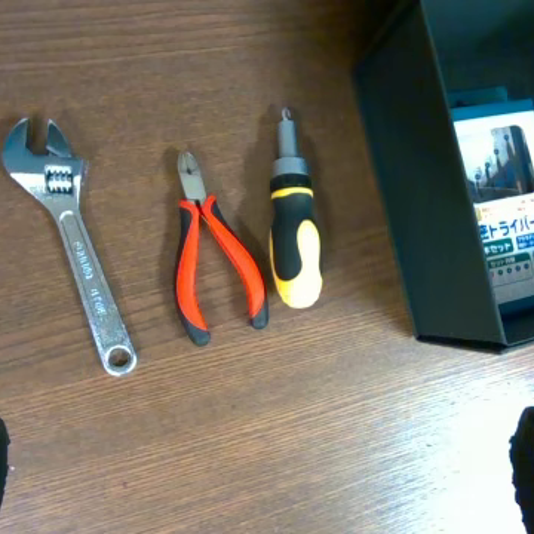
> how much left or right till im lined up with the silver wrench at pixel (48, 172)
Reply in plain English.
Lining my fingers up with the silver wrench at pixel (48, 172) takes a sideways move of 12 cm to the left.
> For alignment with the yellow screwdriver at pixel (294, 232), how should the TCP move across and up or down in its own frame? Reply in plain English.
Aligning the claw with the yellow screwdriver at pixel (294, 232) in the gripper's own frame takes 1 cm to the right and 3 cm down.
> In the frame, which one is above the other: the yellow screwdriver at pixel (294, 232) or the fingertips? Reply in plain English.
The yellow screwdriver at pixel (294, 232) appears above the fingertips in the frame.
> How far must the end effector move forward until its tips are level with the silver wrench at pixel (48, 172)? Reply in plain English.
The silver wrench at pixel (48, 172) lies ahead of the gripper tips, along the gripper axis, by 18 cm.
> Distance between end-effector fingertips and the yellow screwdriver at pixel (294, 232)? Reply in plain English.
Distance from the fingertips to the yellow screwdriver at pixel (294, 232): 18 cm.
